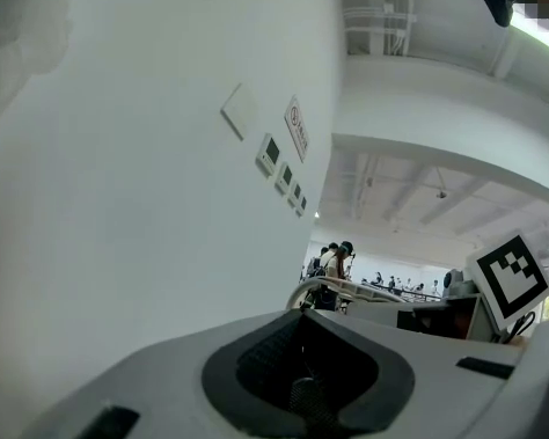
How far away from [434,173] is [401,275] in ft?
10.37

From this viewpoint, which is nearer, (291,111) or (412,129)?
(291,111)

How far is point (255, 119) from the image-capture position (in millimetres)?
372

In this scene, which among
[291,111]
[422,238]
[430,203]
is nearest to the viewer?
[291,111]

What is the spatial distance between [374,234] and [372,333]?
209.59 inches

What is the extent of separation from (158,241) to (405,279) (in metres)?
5.69

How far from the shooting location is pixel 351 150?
127.4 cm

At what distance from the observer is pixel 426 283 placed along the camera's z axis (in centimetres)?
376.5

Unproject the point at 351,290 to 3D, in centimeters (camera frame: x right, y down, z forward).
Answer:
(8.3, 7.8, 17.1)

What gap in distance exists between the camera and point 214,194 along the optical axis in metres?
0.32

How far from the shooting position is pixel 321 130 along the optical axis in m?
0.89

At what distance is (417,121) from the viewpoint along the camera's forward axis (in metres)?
0.96

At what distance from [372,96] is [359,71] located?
436 mm

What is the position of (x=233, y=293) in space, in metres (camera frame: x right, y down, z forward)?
(-0.107, 0.186, 0.421)

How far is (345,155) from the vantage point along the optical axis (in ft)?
9.90

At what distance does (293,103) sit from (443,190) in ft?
11.86

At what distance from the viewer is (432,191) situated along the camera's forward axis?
2580 millimetres

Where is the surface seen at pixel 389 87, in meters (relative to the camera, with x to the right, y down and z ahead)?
(0.961, -1.180, 1.123)

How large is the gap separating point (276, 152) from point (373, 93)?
4.555 ft

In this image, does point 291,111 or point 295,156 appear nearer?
point 291,111

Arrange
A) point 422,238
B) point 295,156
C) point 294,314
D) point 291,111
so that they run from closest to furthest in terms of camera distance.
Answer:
1. point 294,314
2. point 291,111
3. point 295,156
4. point 422,238

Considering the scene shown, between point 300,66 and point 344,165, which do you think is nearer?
point 300,66

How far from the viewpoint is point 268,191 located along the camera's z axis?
0.50m
